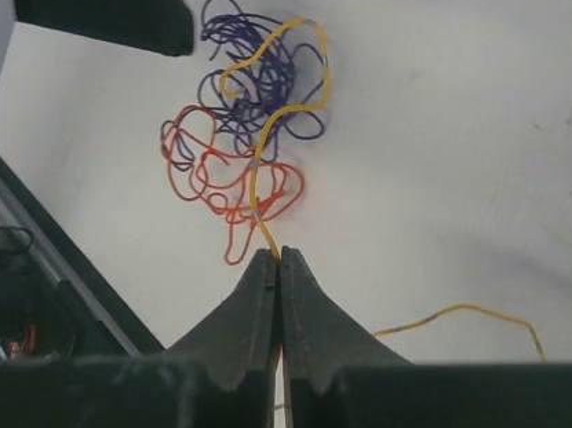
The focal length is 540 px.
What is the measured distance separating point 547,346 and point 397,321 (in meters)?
0.068

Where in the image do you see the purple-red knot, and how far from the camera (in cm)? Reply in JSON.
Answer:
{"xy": [243, 121], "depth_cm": 34.0}

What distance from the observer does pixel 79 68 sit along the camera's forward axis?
495 mm

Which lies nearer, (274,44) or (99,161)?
(274,44)

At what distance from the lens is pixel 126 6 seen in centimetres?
16.3

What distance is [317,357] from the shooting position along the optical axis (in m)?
0.077

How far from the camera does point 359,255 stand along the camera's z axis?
27.9 centimetres

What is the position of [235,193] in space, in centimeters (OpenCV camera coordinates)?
(-3.2, -1.3, 34.2)

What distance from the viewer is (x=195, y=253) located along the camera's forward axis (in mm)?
363

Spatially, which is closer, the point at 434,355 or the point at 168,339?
the point at 434,355

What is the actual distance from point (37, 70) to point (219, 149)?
12.28 inches

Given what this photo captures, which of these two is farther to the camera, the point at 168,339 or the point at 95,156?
the point at 95,156

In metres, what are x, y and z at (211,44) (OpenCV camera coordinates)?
(-0.052, -0.118, 0.370)

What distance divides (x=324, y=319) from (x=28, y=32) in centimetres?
60.6

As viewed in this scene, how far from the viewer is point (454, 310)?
0.800 feet

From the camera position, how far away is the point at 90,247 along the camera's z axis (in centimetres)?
45.2

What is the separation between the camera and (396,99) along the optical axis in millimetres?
271

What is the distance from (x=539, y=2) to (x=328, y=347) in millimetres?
212
